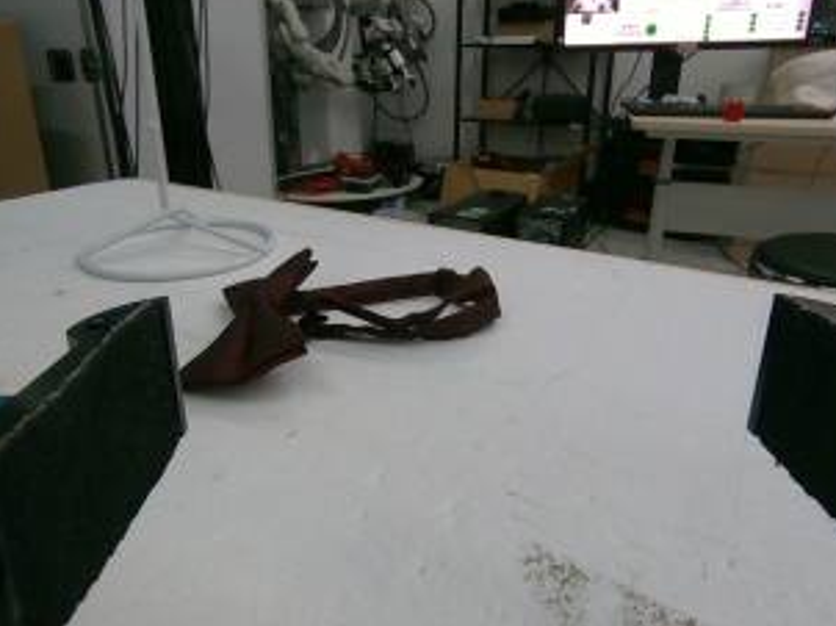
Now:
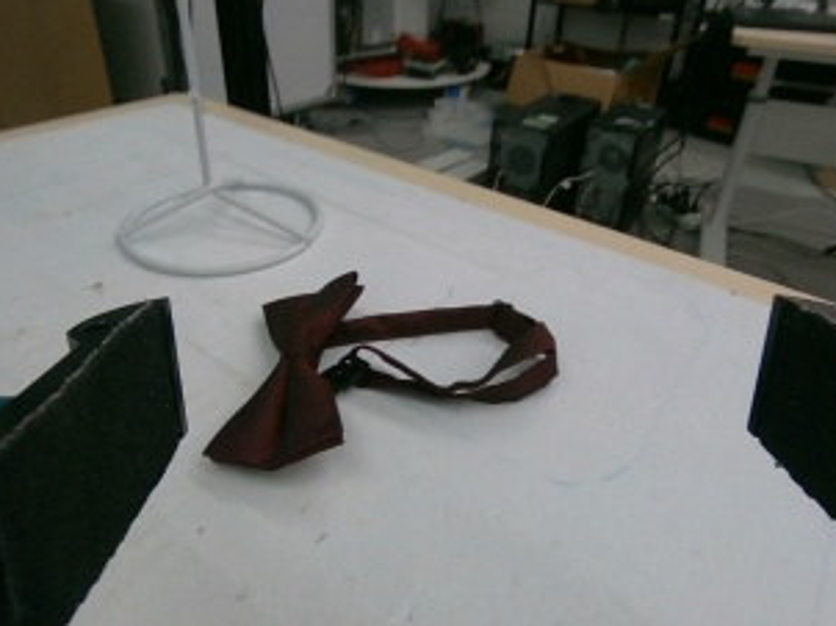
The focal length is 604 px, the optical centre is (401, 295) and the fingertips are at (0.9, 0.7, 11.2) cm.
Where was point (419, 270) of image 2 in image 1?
[368, 265]
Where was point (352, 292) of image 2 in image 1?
[308, 265]
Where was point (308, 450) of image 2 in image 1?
[273, 359]
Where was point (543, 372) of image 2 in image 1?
[487, 311]
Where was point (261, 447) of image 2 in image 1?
[228, 367]
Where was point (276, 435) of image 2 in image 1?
[242, 357]
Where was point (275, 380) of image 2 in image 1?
[239, 321]
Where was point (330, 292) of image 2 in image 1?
[287, 265]
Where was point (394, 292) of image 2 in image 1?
[346, 278]
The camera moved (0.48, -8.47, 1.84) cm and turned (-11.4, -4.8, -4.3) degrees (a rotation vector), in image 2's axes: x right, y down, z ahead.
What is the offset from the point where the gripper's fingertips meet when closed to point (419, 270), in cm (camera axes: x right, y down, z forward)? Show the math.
Same point in image 1: (368, 265)
Lens distortion: small
Without the rotation = (368, 265) rotated by (11.4, 4.8, 4.3) degrees = (426, 141)
Parallax in y = 141 - 270 = -129 px
Pixels from centre = 141 - 295 = -154 px
Depth = (focal length × move down - pixels from centre × move ahead) / parallax = (604 × (-8.47) - (-154) × 1.84) / (-129) = (-5115.88 - (-283.36)) / (-129) = -4832.52 / (-129) = 37.5 cm
Right of the camera = (x - centre x) × depth / focal length = (419 - 401) × 37.5 / 604 = 1.1 cm
Down from the camera = (y - centre y) × depth / focal length = (270 - 295) × 37.5 / 604 = -1.6 cm
From the fingertips = (right, down, depth) - fingertips = (1.1, -1.6, 37.5) - (0.9, 0.7, 11.2) = (0.2, -2.3, 26.3) cm
If I closed now, would that point be between the fingertips? no
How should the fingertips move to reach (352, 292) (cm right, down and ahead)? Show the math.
Same point in image 1: (308, 265)
Lens distortion: small
Without the rotation = (308, 265) rotated by (11.4, 4.8, 4.3) degrees = (364, 137)
Parallax in y = 137 - 292 = -155 px
Pixels from centre = 137 - 295 = -158 px
Depth = (focal length × move down - pixels from centre × move ahead) / parallax = (604 × (-8.47) - (-158) × 1.84) / (-155) = (-5115.88 - (-290.72)) / (-155) = -4825.16 / (-155) = 31.1 cm
Right of the camera = (x - centre x) × depth / focal length = (352 - 401) × 31.1 / 604 = -2.5 cm
Down from the camera = (y - centre y) × depth / focal length = (292 - 295) × 31.1 / 604 = -0.2 cm
From the fingertips = (right, down, depth) - fingertips = (-2.5, -0.2, 31.1) - (0.9, 0.7, 11.2) = (-3.4, -0.9, 19.9) cm
If I closed now, would that point be between the fingertips? no
